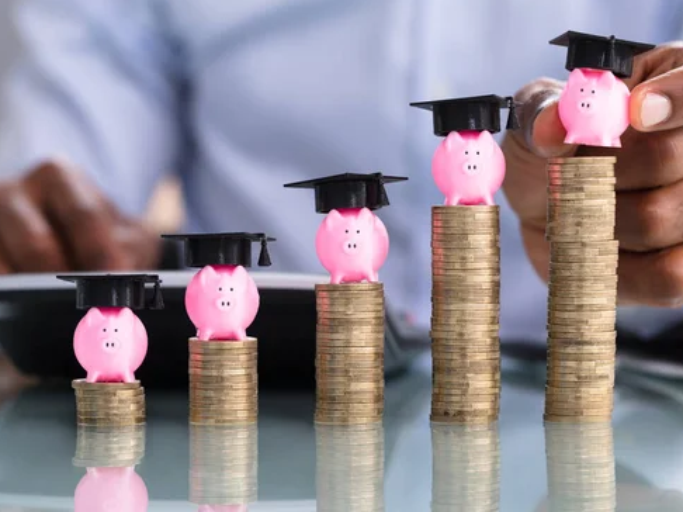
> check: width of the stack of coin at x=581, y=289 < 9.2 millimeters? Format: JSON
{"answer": false}
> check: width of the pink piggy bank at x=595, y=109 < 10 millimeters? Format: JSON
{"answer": false}
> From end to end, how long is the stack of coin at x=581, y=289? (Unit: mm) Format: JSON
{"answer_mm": 87}
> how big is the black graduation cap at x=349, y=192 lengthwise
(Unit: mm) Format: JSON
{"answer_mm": 41}
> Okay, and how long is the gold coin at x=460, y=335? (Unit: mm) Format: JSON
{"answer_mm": 23}
